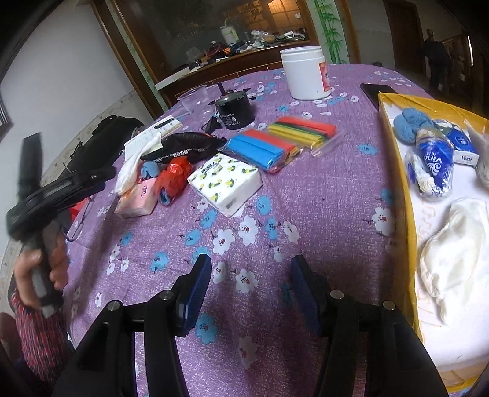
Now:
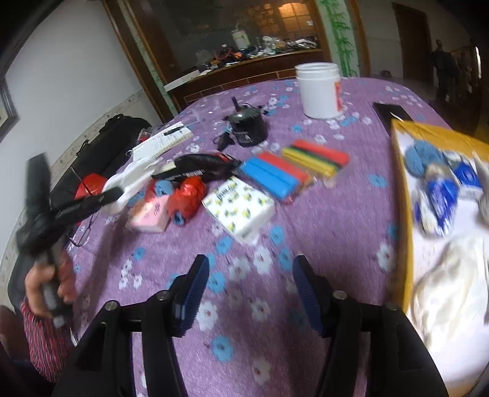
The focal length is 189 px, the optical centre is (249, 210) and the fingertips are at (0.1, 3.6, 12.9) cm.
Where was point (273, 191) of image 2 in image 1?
[258, 161]
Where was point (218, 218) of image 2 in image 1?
[202, 191]
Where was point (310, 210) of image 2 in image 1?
[298, 179]
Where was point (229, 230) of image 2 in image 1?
[212, 201]
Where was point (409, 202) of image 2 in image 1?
[403, 168]
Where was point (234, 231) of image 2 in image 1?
[217, 201]
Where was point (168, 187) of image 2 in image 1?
[154, 167]
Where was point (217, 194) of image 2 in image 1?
[201, 170]
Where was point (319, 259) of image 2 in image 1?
[309, 226]
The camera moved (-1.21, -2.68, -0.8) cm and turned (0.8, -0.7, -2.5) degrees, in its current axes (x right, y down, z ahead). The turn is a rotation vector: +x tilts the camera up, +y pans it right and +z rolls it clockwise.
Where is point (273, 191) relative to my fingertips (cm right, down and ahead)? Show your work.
In image 1: (258, 161)
Lens distortion: small
With the camera's turn undone = (258, 161) rotated by (-0.8, 0.7, 2.5) degrees = (262, 164)
Shift in y = 164 − 191 = -27 px
Pixels from centre = 164 − 210 = -46 px
Depth = (focal length × move down − pixels from centre × move ahead) / shift = (189 × (-2.68) − (-46) × (-0.8)) / (-27) = (-506.52 − 36.8) / (-27) = -543.32 / (-27) = 20.1 cm
Right of the camera = (x − centre x) × depth / focal length = (273 − 249) × 20.1 / 189 = 2.6 cm
Down from the camera = (y − centre y) × depth / focal length = (191 − 210) × 20.1 / 189 = -2.0 cm
From the fingertips = (right, down, depth) − fingertips = (2.6, -2.0, 20.1) − (0.1, 3.6, 12.9) = (2.5, -5.6, 7.2) cm
Between the fingers? no
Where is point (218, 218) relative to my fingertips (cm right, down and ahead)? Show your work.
In image 1: (202, 191)
Lens distortion: small
With the camera's turn undone = (202, 191) rotated by (-0.8, 0.7, 2.5) degrees = (205, 192)
Shift in y = 192 − 218 = -26 px
Pixels from centre = 192 − 210 = -18 px
Depth = (focal length × move down − pixels from centre × move ahead) / shift = (189 × (-2.68) − (-18) × (-0.8)) / (-26) = (-506.52 − 14.4) / (-26) = -520.92 / (-26) = 20.0 cm
Right of the camera = (x − centre x) × depth / focal length = (218 − 249) × 20.0 / 189 = -3.3 cm
Down from the camera = (y − centre y) × depth / focal length = (218 − 210) × 20.0 / 189 = 0.8 cm
From the fingertips = (right, down, depth) − fingertips = (-3.3, 0.8, 20.0) − (0.1, 3.6, 12.9) = (-3.4, -2.8, 7.1) cm
Between the fingers? no
